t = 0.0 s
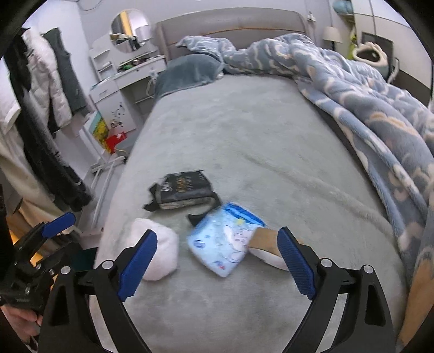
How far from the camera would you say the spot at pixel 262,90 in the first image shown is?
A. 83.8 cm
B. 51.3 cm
B.
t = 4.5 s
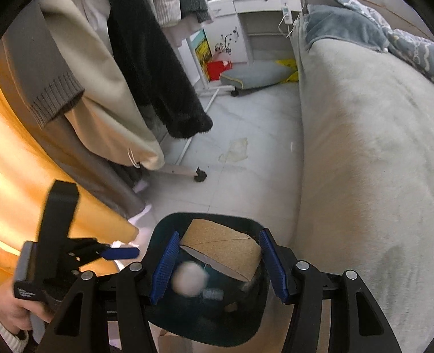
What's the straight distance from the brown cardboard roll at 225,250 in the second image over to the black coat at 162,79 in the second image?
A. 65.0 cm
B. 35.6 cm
B.
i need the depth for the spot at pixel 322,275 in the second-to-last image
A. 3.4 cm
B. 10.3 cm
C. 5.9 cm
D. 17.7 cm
C.
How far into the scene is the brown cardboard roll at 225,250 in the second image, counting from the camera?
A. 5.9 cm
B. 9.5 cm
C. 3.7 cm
B.
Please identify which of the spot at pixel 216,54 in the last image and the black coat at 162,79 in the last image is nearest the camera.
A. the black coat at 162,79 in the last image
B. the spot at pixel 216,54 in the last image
A.
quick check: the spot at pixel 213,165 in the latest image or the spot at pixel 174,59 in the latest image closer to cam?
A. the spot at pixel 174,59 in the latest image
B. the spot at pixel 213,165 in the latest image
A.
